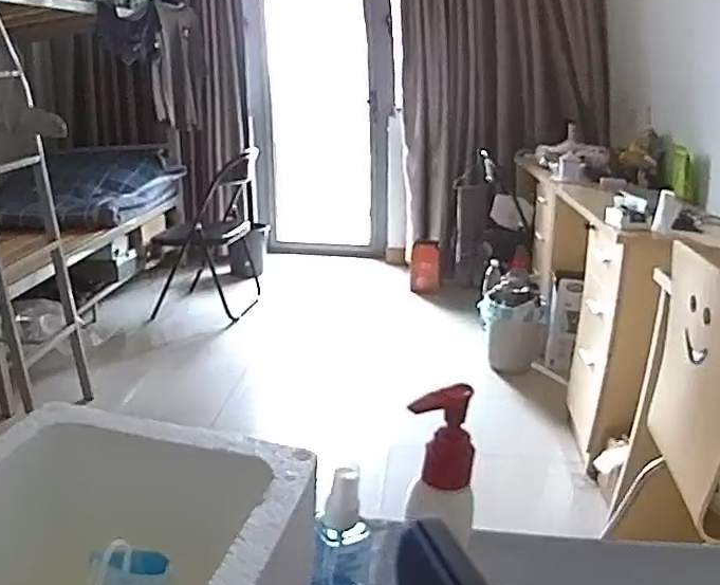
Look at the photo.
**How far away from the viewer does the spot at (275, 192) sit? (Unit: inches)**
I'd say 149.5 inches.

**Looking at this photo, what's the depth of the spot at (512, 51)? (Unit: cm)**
About 330.5 centimetres.

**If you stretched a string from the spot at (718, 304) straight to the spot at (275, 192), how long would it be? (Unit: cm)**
About 310.4 centimetres apart.

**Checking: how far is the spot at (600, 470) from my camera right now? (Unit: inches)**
Approximately 63.8 inches.

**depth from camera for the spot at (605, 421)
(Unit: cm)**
The spot at (605, 421) sits about 175.2 centimetres away.

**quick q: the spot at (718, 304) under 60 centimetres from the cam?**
Nope.

